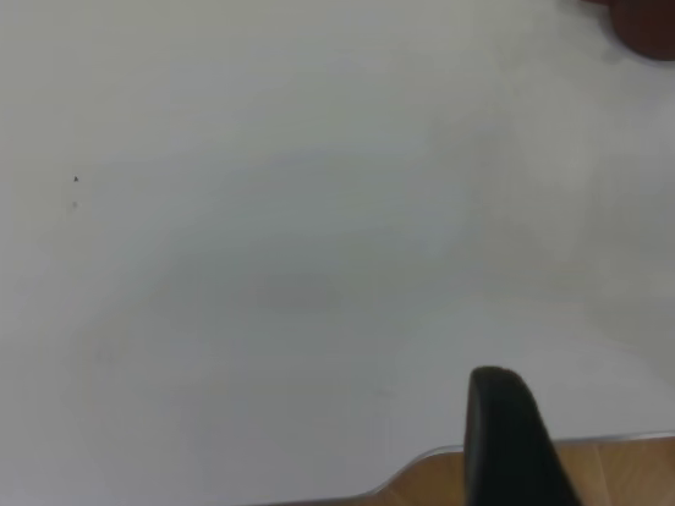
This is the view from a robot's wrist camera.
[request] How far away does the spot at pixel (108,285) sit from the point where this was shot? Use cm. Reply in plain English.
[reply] In this image, the depth of the spot at pixel (108,285) is roughly 50.4 centimeters.
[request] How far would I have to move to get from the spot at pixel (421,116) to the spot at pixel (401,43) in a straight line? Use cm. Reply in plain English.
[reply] The real-world distance between the spot at pixel (421,116) and the spot at pixel (401,43) is approximately 7.0 centimeters.
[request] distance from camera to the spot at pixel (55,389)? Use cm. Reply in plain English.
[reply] In this image, the depth of the spot at pixel (55,389) is roughly 47.5 centimeters.
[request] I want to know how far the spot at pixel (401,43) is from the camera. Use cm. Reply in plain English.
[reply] The depth of the spot at pixel (401,43) is 59.2 centimeters.
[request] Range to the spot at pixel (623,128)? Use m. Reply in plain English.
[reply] Looking through the camera, the spot at pixel (623,128) is about 0.562 meters away.
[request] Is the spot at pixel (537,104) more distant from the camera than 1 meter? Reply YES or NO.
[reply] NO.
